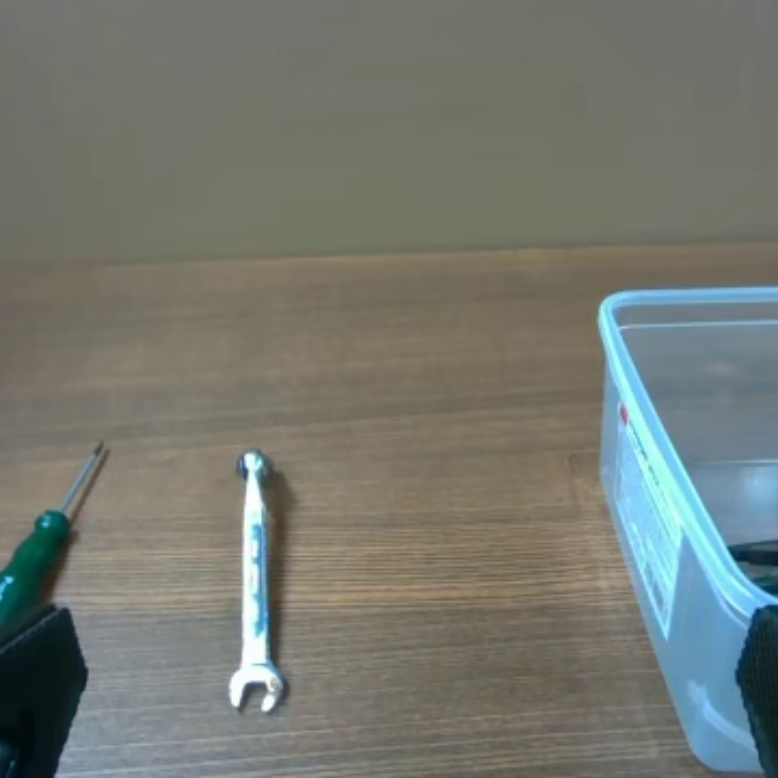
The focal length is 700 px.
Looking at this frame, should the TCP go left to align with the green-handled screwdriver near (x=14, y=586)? yep
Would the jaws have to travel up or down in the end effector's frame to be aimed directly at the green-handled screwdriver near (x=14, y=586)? down
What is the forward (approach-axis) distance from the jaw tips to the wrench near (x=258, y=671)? 12.4cm
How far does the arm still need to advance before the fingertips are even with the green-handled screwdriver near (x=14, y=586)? 15.9cm
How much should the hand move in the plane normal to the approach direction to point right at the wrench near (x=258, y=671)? left 6.1cm, down 14.4cm
